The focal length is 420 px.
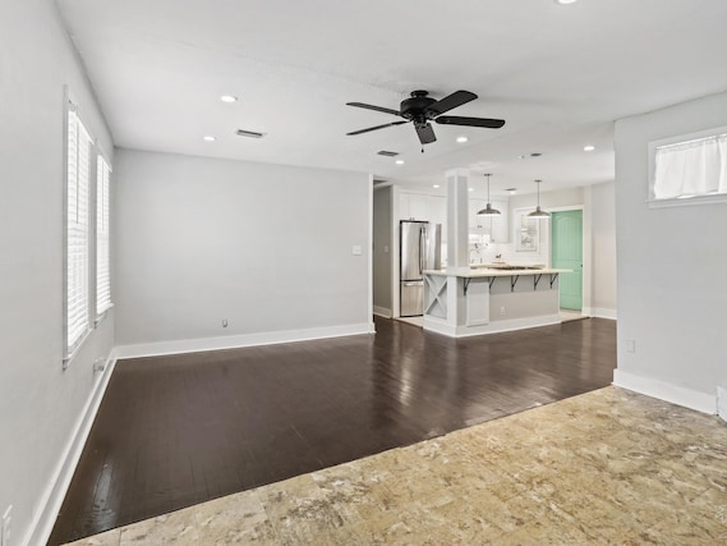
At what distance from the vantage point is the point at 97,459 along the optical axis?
2648 millimetres

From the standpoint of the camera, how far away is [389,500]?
215 centimetres

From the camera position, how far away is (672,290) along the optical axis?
351 cm

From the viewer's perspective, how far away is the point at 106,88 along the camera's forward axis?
330cm

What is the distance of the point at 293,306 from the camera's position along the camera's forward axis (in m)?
6.11

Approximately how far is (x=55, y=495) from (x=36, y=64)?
2.07 metres

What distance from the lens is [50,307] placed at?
2.18 meters

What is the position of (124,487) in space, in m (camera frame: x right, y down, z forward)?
(-1.31, 1.18, 2.33)

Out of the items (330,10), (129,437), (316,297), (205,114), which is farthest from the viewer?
(316,297)

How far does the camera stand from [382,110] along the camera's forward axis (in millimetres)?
2971

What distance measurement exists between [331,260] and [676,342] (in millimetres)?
4385

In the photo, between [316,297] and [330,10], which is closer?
[330,10]

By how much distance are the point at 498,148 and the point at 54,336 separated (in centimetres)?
469

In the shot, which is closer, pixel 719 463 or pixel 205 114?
pixel 719 463

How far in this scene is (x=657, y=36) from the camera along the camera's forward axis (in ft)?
7.82

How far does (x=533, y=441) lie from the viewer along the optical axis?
2.78 metres

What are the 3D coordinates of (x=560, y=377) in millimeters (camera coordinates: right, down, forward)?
(2023, 1074, 4195)

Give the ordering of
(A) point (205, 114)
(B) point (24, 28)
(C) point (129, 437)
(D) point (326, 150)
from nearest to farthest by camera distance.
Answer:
1. (B) point (24, 28)
2. (C) point (129, 437)
3. (A) point (205, 114)
4. (D) point (326, 150)

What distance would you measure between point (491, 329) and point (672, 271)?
327 centimetres

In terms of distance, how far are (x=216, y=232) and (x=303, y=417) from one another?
3.21 m

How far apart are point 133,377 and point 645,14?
5.08 m

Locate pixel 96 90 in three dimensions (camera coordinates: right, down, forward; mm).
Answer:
(-2075, -1424, 3313)

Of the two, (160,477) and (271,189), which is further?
(271,189)
